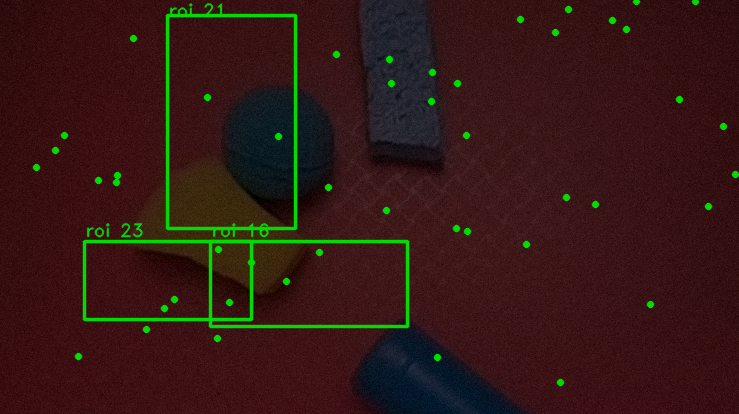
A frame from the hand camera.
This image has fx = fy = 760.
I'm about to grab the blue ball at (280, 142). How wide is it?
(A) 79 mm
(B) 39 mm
B
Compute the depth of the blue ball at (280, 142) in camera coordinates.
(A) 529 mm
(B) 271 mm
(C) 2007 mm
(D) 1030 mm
B
